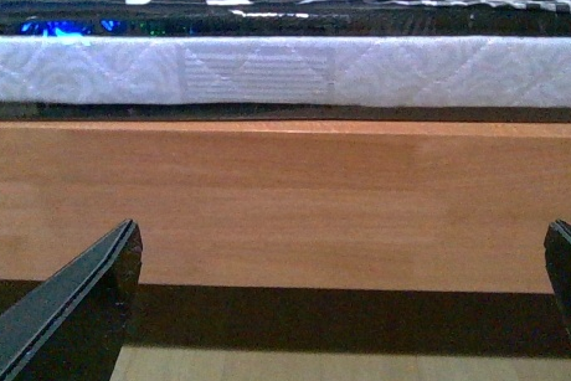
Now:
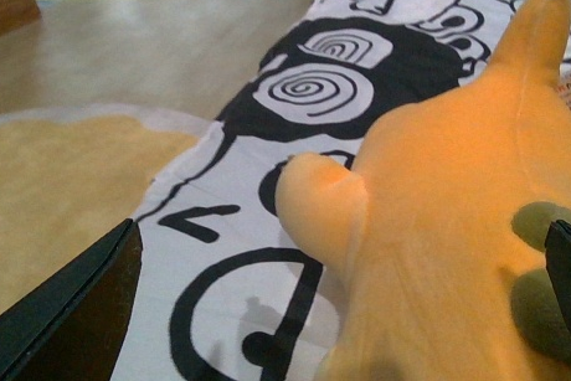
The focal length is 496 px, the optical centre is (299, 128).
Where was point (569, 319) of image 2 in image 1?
on the gripper
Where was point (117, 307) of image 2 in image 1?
on the gripper
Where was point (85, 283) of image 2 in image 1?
on the gripper
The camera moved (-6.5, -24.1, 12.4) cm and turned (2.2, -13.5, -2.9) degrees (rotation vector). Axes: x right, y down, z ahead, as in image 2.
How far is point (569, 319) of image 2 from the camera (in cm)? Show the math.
Match in image 1: it moves with the camera, so can't triangulate
Estimated depth ~ 9.6 cm
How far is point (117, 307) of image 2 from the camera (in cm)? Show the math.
Match in image 1: it moves with the camera, so can't triangulate
Estimated depth ~ 9.0 cm
